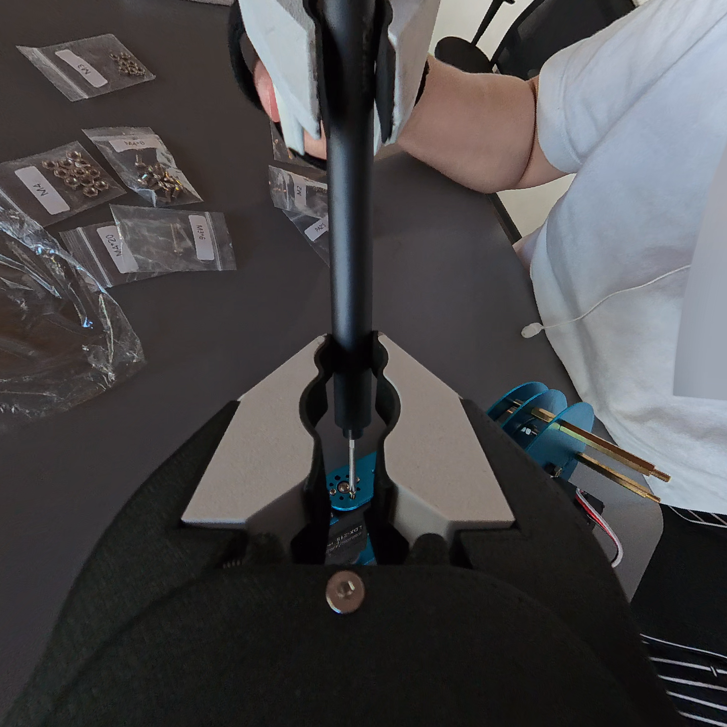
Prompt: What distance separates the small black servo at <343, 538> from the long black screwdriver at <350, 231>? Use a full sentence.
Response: The Euclidean distance from the small black servo at <343, 538> to the long black screwdriver at <350, 231> measures 7 inches.

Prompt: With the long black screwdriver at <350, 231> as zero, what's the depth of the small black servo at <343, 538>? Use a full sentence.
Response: The difference in camera distance, the small black servo at <343, 538> minus the long black screwdriver at <350, 231>, is 3 inches.

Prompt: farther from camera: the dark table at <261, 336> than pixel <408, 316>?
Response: no

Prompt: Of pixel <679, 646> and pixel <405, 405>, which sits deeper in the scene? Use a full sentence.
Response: Comparing how far pixel <679, 646> and pixel <405, 405> are from the camera, the farther is pixel <679, 646>.

